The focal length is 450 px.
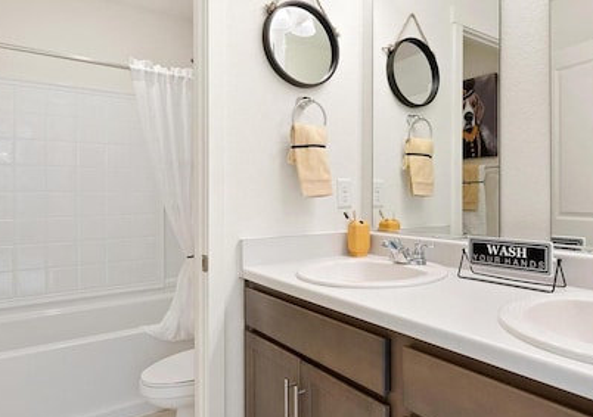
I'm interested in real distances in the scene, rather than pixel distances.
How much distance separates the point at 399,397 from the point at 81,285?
254cm

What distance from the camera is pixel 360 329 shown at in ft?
3.47

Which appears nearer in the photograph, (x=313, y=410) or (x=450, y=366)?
(x=450, y=366)

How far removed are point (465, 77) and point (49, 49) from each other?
2468 millimetres

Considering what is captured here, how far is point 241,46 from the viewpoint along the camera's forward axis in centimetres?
162

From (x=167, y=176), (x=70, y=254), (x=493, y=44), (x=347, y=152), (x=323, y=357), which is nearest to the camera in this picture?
(x=323, y=357)

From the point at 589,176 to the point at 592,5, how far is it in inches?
18.8

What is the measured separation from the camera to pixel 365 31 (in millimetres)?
1906

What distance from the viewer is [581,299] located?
38.8 inches

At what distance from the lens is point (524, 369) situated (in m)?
0.67

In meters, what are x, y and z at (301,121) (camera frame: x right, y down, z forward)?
(0.03, -0.32, 1.74)

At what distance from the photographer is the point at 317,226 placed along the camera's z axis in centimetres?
178

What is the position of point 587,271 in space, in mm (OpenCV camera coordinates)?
(778, 168, 1112)

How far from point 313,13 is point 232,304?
3.69ft

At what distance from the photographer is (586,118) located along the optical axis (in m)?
1.20

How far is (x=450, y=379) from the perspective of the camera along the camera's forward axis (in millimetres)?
816

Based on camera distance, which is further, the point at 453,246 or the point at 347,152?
the point at 347,152

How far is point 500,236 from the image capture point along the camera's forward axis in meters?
1.39

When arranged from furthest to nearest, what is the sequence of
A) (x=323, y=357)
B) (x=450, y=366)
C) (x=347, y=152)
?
1. (x=347, y=152)
2. (x=323, y=357)
3. (x=450, y=366)

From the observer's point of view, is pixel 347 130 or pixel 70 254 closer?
pixel 347 130

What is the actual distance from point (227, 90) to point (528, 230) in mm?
1080

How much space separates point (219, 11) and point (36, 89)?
1814mm

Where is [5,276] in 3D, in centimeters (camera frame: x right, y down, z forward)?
(-162, 39, 279)
